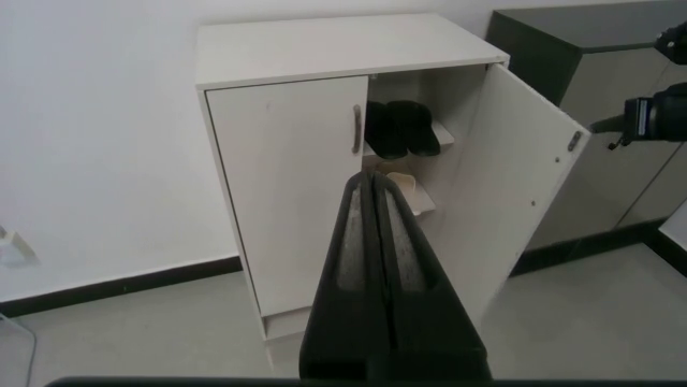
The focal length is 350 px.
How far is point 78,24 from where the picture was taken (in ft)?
1.979

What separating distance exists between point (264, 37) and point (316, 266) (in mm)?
462

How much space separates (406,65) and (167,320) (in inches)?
36.29

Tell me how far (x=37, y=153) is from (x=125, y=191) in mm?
174

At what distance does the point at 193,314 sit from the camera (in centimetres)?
100.6

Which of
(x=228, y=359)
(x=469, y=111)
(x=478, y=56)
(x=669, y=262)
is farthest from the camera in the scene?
(x=669, y=262)

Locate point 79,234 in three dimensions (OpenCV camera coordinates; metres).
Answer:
(-0.645, 0.094, 0.874)

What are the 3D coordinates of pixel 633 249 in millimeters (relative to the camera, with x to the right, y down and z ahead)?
(1030, 187, 1242)

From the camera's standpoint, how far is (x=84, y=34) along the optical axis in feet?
2.018

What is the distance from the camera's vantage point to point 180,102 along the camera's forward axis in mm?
729

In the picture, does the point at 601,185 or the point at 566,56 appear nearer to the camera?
the point at 566,56

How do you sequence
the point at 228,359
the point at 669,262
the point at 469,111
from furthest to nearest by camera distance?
1. the point at 669,262
2. the point at 228,359
3. the point at 469,111

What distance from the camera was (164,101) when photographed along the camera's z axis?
72.1 centimetres

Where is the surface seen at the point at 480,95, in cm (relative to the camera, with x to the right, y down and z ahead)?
(24.7, -18.1, 63.1)

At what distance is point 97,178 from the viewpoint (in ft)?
2.589

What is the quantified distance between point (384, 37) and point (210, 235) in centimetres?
69.4

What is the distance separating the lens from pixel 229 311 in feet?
3.335

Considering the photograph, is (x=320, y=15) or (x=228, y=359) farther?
(x=228, y=359)

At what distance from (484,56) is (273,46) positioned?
0.332 metres

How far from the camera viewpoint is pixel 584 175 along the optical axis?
2.843 ft

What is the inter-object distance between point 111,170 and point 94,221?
0.552 feet

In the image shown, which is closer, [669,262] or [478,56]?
[478,56]

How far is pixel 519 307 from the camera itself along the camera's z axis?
107.3cm
